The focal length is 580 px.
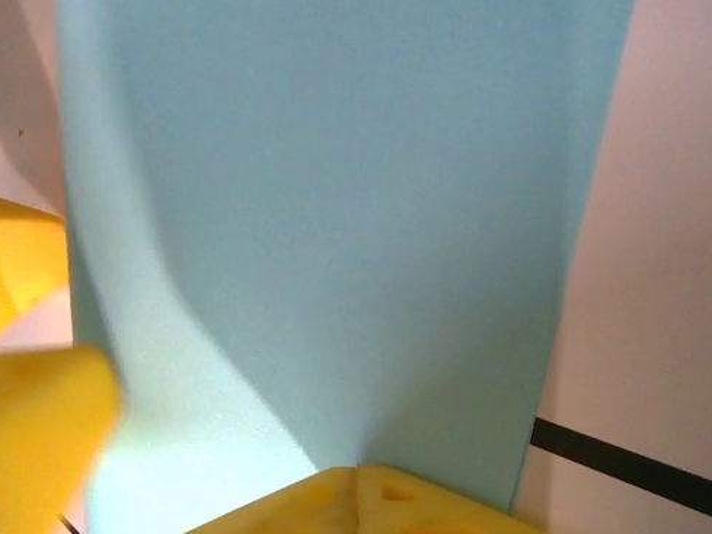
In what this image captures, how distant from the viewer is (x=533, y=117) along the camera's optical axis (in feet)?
0.22

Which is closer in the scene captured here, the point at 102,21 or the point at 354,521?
the point at 354,521

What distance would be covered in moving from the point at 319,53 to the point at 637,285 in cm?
5.3

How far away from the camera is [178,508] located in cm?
13.4

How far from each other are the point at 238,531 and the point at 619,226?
57 mm

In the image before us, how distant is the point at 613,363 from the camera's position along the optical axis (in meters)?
0.07

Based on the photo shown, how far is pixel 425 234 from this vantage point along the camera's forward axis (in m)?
0.08

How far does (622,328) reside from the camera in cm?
6.3

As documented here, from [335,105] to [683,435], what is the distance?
60mm

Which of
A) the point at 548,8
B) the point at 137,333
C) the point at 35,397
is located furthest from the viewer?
the point at 137,333

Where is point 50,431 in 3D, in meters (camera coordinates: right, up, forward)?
(-0.051, -0.028, 0.094)

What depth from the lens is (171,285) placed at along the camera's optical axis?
12.1cm

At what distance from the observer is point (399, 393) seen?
0.08m

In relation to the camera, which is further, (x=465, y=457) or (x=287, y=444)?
(x=287, y=444)

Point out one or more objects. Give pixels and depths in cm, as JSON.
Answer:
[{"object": "paper", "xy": [344, 178], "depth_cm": 8.5}]

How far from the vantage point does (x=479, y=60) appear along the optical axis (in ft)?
0.23

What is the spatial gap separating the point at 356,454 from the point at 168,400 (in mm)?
58

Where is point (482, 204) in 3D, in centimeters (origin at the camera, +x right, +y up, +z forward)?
(1.6, 0.8, 7.1)
